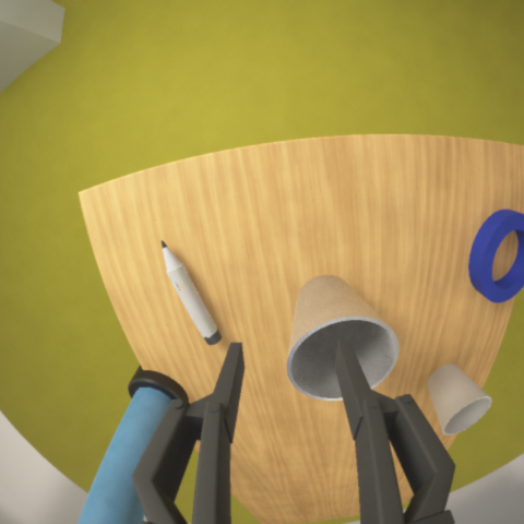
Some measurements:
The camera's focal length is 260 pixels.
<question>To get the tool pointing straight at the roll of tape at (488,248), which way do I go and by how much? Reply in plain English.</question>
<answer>The move is 0.22 m to the right and 0.03 m up.</answer>
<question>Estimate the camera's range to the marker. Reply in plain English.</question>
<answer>It's roughly 0.24 m from the lens.</answer>
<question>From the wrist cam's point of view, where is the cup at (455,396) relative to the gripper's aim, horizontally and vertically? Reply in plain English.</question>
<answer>Roughly 0.22 m to the right and 0.15 m down.</answer>
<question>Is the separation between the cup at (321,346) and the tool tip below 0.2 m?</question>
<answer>yes</answer>
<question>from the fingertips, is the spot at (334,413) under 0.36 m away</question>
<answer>yes</answer>
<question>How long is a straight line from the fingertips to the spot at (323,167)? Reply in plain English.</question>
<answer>It's 0.16 m.</answer>
